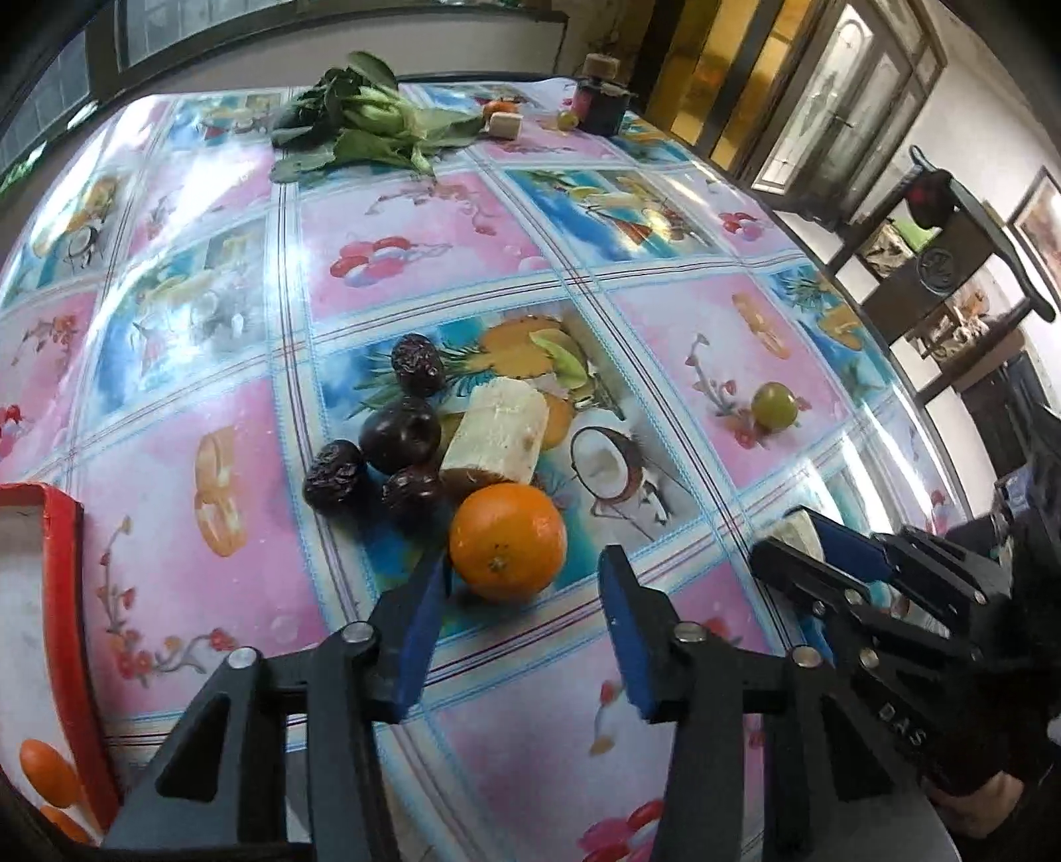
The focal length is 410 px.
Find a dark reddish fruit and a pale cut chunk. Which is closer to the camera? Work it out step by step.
Dark reddish fruit: at (414, 357), depth ≈ 14.8 cm
Pale cut chunk: at (495, 444), depth ≈ 12.6 cm
Depths: 12.6 < 14.8
Closer to the camera: pale cut chunk
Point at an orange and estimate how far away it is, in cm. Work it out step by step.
Pixel: (506, 534)
Endpoints: (449, 541), (566, 541)
Size in pixels = 566 − 449 = 117 px
Real size ≈ 3.4 cm
Depth = focal length × real size ÷ size in pixels = 410 × 3.4 ÷ 117 = 11.9 cm
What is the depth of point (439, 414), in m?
0.158
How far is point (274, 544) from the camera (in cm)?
12.3
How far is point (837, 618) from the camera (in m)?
0.099
